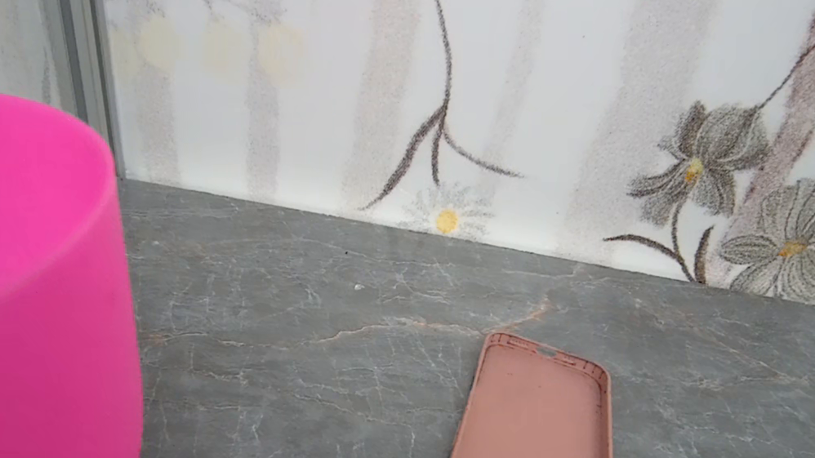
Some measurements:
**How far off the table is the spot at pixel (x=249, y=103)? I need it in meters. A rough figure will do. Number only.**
0.06

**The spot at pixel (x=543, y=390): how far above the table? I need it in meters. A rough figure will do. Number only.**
0.00

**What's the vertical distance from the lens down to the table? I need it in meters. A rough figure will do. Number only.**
0.21

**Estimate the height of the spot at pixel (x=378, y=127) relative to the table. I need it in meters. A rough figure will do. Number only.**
0.06

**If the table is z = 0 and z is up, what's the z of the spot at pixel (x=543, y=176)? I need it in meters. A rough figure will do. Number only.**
0.04

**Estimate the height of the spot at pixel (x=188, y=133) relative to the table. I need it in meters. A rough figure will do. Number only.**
0.03

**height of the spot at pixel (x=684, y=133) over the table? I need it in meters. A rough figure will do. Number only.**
0.09

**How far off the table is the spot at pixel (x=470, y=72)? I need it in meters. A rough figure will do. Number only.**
0.11

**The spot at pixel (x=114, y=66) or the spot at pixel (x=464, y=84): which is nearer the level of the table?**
spot at pixel (x=114, y=66)

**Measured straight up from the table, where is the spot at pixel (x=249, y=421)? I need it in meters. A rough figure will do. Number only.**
0.00

